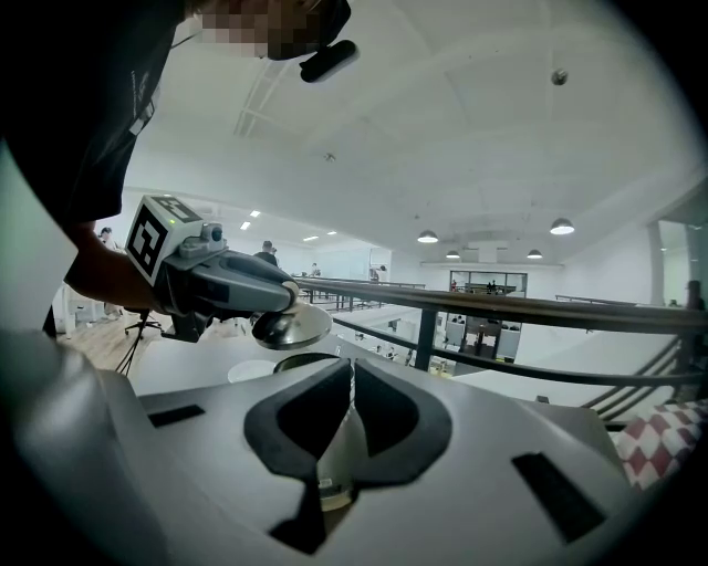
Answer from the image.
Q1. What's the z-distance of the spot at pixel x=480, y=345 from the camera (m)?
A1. Approx. 5.759 metres.

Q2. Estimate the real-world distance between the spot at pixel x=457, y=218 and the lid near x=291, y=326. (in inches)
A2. Approx. 220.8 inches.

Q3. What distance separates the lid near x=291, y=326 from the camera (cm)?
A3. Approx. 17.6 centimetres.

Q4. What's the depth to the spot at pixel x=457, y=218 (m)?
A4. Approx. 4.403 metres.

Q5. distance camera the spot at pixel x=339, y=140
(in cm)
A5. Approx. 245.3 centimetres.

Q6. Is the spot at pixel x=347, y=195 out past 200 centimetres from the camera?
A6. Yes.

